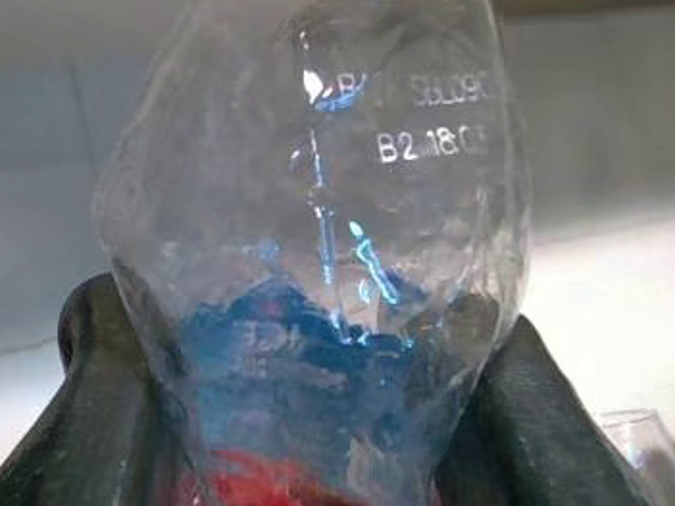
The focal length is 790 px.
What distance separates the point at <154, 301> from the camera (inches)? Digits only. 3
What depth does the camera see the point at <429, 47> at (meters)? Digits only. 0.07
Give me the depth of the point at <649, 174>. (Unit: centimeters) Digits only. 87
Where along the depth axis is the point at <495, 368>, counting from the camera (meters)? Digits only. 0.08
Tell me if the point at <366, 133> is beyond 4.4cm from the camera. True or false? true
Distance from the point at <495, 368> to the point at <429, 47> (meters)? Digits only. 0.03
